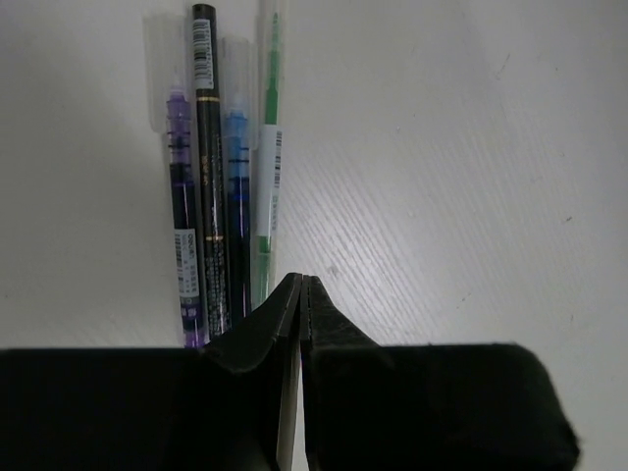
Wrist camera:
Query: Compared with the point at (458,198), is the point at (108,201) farther from the camera? (yes/no)
Result: No.
Query: farther from camera: the point at (516,23) than the point at (57,44)? (yes/no)
Result: Yes.
Query: Estimate depth: the point at (115,162). Round it.
Result: 6 inches.
Query: Does the camera see the point at (604,357) from a shorter distance than the point at (110,22)? (yes/no)
Result: No.
Query: How far is it from the point at (115,162) over to the point at (110,22)? Round it.
Result: 2 inches.
Query: Straight-line distance, the point at (458,198) to the point at (57,44)? Round it.
Result: 8 inches.
